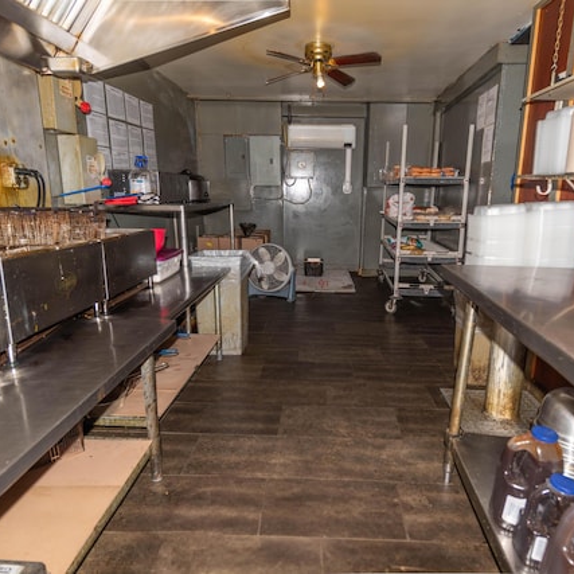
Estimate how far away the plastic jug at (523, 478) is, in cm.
114.4
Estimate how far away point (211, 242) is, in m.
4.46
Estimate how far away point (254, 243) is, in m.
4.65
